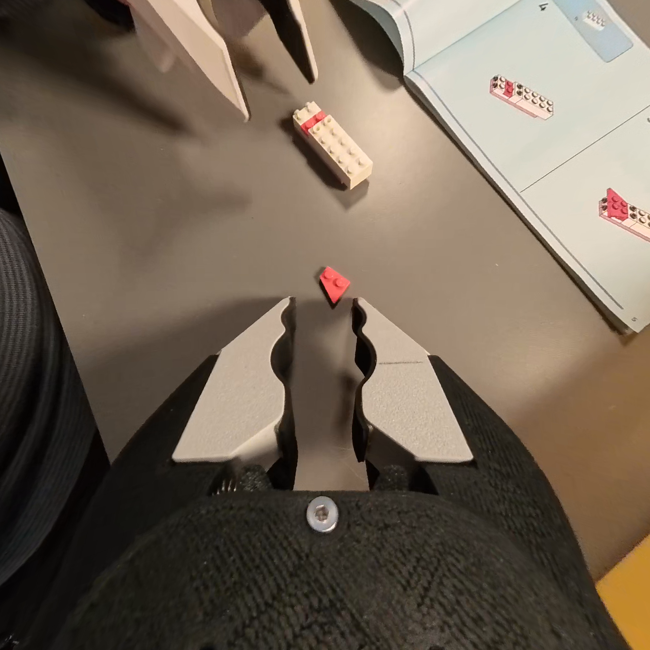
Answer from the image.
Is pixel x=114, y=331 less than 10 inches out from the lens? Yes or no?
Yes.
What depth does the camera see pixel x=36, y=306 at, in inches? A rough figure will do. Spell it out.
Seven inches.
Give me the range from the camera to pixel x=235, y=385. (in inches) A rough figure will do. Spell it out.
Three inches.
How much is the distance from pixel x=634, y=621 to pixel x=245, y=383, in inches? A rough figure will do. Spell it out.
Seven inches.
